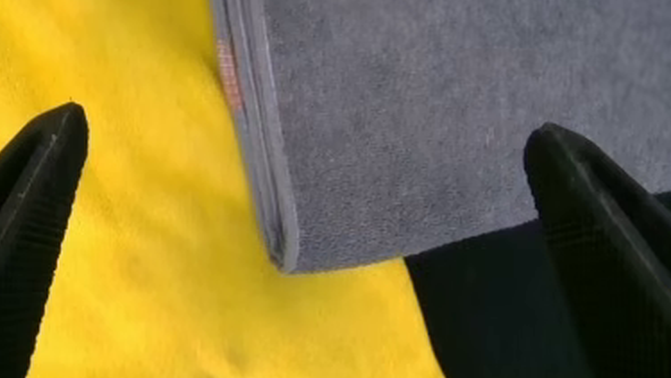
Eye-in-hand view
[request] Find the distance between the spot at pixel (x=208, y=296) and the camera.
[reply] Around 0.257 meters
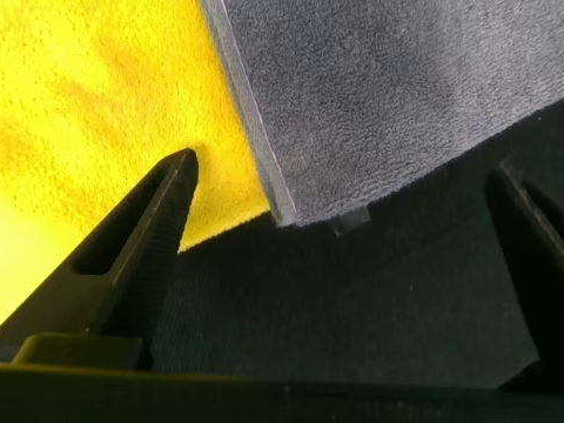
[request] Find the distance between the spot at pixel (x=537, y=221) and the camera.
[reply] Around 0.092 meters
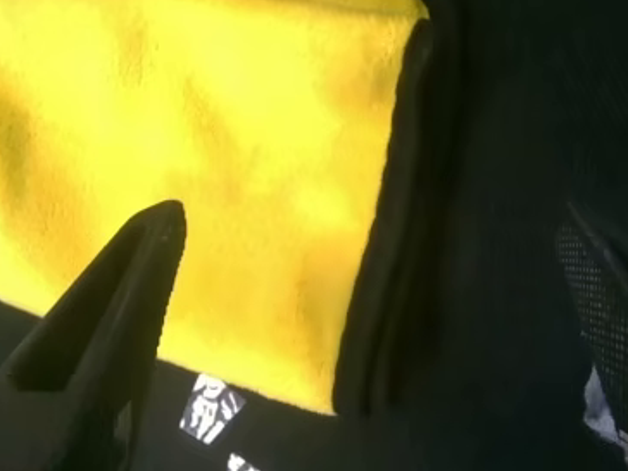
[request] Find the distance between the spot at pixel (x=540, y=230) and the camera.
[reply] Around 0.168 meters
